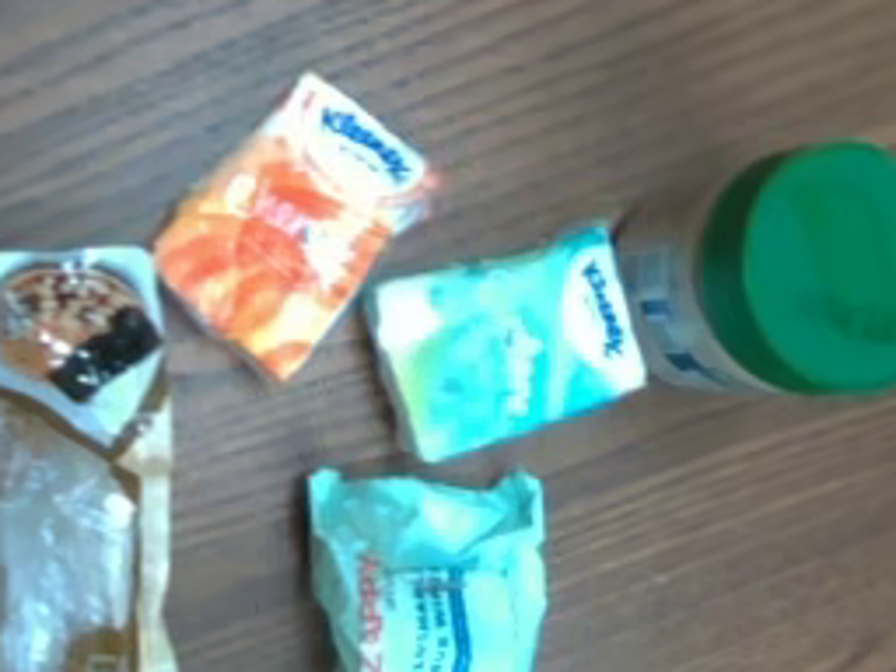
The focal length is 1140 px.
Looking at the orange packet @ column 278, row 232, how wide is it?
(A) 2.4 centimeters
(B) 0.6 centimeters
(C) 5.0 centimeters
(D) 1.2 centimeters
C
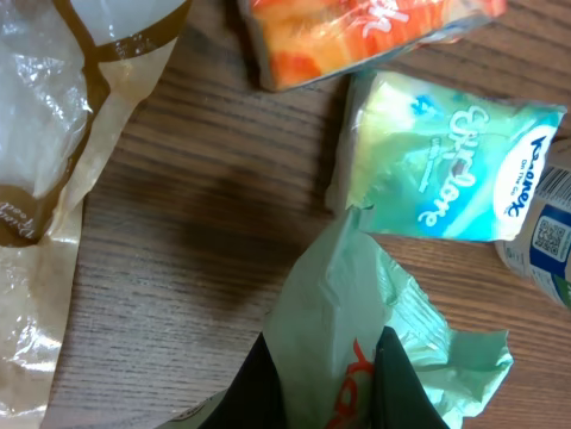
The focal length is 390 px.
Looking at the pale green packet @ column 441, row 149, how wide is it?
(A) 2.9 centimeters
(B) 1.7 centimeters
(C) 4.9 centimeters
C
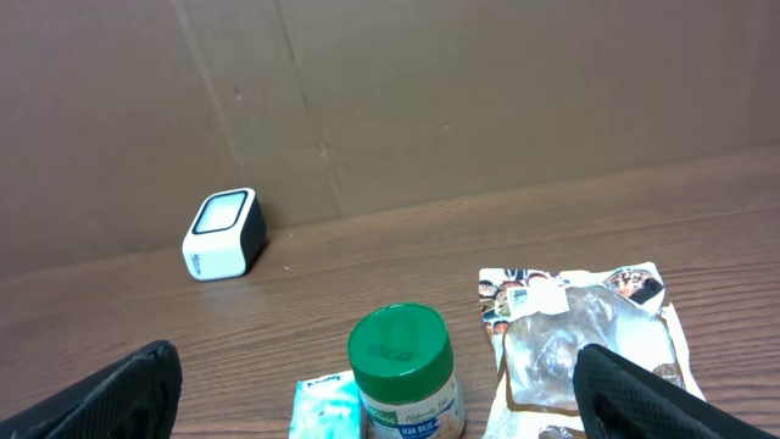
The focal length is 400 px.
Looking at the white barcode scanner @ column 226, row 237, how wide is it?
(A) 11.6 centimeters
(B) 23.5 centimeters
A
